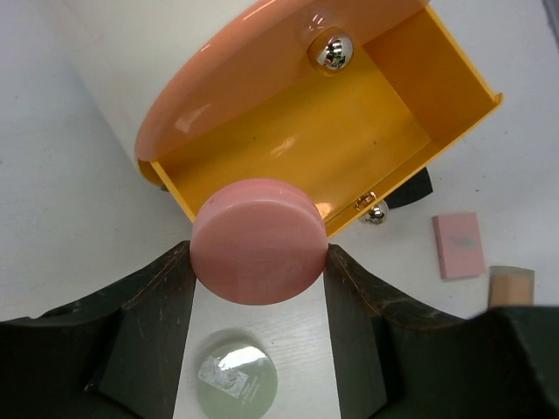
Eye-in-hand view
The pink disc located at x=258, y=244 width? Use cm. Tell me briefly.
The width of the pink disc located at x=258, y=244 is 5.2cm.

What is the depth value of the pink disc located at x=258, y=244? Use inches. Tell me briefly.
The pink disc located at x=258, y=244 lies at roughly 5.2in from the camera.

